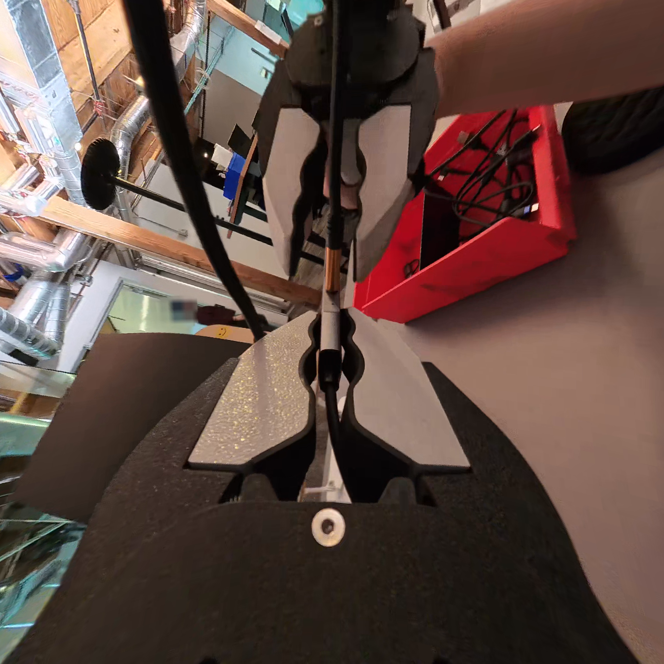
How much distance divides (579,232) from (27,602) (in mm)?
7913

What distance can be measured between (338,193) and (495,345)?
0.985 ft

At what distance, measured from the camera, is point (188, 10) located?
4.341 meters

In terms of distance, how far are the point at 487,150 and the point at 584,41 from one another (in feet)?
0.718

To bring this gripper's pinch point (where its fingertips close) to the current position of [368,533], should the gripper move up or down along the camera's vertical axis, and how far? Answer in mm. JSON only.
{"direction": "down", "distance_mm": 44}

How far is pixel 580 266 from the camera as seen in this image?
27.6cm

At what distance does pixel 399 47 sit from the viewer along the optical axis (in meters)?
0.145

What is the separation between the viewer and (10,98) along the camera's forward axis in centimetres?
201.7

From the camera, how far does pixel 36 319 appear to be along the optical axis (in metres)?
2.689

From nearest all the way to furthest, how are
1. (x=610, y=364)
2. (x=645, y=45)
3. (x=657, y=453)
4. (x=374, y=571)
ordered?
1. (x=374, y=571)
2. (x=645, y=45)
3. (x=657, y=453)
4. (x=610, y=364)

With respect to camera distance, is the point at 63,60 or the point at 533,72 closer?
the point at 533,72

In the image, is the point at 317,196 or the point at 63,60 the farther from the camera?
the point at 63,60

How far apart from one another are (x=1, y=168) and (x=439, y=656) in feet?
11.881

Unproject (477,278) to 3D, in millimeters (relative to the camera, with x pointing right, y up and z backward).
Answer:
(179, 65, -343)

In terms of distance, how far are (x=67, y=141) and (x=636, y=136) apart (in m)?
3.601

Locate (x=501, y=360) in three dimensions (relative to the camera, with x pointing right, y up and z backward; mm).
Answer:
(196, -33, -320)

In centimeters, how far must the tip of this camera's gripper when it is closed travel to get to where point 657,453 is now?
25.4

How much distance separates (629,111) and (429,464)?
39.7cm

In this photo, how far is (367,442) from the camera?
0.224ft

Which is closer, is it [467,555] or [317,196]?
[467,555]

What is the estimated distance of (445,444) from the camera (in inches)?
2.68

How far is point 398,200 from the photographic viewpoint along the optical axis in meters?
0.142

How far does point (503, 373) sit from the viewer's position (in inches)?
12.41

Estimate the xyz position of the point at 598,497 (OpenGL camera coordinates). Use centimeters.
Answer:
(20.7, -12.9, -21.7)

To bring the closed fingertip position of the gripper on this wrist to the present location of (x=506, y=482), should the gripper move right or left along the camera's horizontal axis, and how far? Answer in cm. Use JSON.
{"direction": "right", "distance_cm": 3.9}

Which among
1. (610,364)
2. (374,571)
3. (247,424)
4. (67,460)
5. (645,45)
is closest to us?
(374,571)

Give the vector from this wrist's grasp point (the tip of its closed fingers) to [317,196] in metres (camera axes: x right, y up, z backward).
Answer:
(-0.008, 0.077, -0.032)
